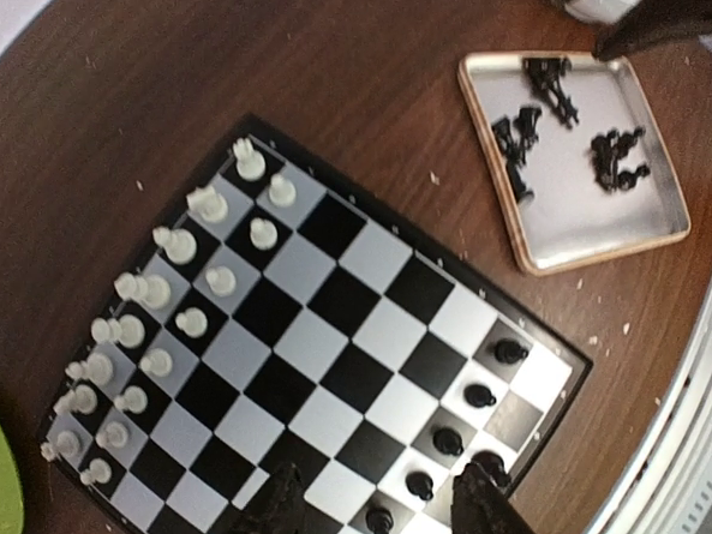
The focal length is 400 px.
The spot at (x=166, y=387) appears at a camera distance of 220 mm.
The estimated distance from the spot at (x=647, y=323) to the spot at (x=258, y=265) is 282 mm.
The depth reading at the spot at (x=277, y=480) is 81 mm.
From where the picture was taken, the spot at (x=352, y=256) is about 236 mm away.
